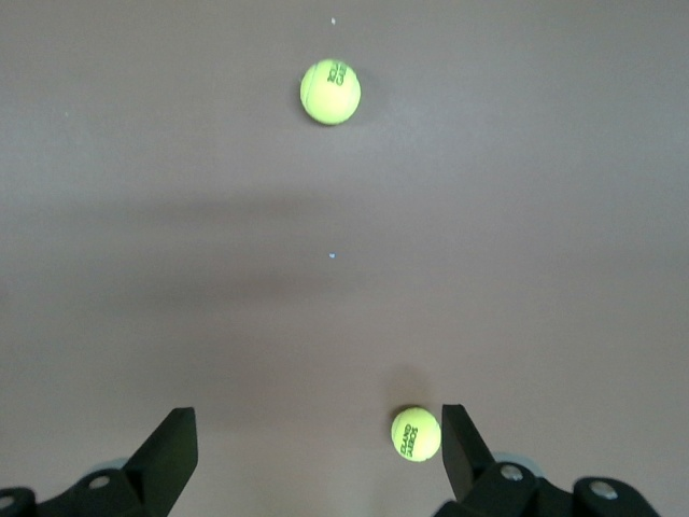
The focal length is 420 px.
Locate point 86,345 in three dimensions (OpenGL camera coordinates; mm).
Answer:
(-357, -117, -567)

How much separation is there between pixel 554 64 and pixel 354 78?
254mm

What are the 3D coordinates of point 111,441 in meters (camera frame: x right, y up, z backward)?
(-0.344, -0.264, -0.602)

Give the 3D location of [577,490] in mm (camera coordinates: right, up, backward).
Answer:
(54, -54, -97)

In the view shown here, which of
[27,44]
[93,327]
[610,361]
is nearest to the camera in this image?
[27,44]

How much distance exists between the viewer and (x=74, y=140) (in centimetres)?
50.6

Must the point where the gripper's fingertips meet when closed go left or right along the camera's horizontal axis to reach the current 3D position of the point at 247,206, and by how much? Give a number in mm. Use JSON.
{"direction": "left", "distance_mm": 117}

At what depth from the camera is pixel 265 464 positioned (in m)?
0.621

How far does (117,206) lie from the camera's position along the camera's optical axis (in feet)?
1.726

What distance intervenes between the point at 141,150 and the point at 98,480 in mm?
491

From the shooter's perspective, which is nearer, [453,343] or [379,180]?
[379,180]

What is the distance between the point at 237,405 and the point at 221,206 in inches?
11.22

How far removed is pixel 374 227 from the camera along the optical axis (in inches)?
21.48

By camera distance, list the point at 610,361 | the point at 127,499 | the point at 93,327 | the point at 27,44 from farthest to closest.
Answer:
the point at 610,361 > the point at 93,327 > the point at 27,44 > the point at 127,499

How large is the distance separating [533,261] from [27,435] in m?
0.757

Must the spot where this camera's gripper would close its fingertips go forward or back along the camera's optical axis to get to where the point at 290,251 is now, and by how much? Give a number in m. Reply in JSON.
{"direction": "forward", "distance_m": 0.385}

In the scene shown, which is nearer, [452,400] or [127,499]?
[127,499]

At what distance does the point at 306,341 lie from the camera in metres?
0.578

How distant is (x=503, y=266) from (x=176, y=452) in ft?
1.678

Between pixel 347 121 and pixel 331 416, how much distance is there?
16.16 inches

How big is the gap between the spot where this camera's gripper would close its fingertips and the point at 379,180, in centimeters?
40.5

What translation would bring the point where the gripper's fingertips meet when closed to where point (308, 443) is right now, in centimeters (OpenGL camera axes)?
(-4.6, -21.1, -45.1)

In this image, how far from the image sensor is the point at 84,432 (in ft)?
1.959

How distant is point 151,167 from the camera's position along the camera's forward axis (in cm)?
51.7

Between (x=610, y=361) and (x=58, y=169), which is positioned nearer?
(x=58, y=169)

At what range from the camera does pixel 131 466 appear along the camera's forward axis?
4.47 inches

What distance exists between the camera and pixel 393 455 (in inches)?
24.63
